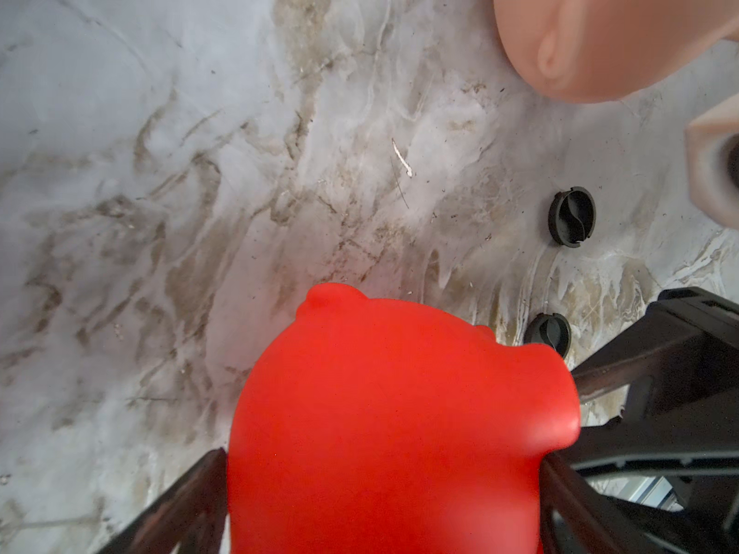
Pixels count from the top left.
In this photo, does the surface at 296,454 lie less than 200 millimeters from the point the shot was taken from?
Yes
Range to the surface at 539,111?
Around 186 millimeters
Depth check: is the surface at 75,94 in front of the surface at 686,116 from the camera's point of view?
Yes
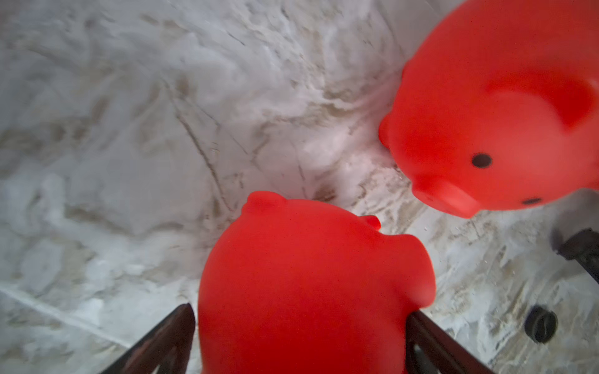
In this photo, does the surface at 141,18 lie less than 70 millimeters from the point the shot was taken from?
No
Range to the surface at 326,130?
Around 162 millimeters
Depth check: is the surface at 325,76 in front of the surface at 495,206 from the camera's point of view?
No
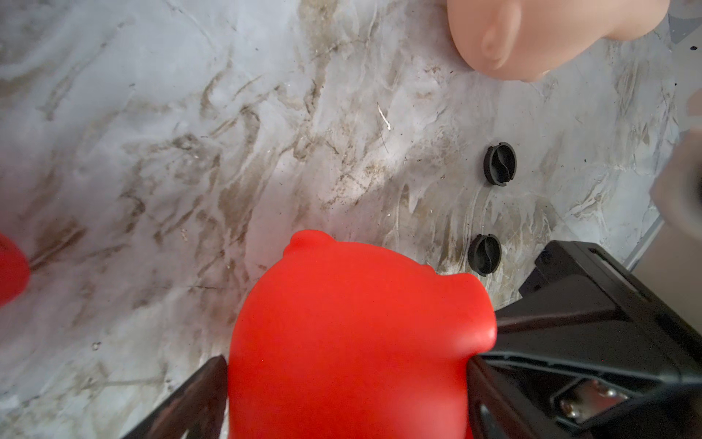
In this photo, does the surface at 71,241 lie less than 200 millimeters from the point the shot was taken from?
Yes
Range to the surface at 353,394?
Around 76 millimeters
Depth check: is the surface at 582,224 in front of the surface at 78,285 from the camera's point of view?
No
